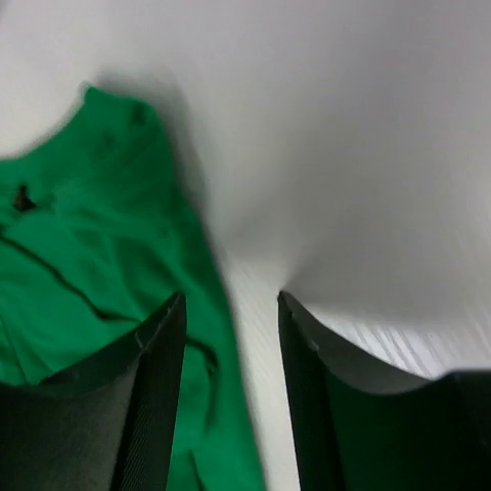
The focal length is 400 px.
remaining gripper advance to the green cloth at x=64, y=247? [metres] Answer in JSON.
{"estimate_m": 0.051}
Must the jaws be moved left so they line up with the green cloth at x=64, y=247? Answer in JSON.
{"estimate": true}
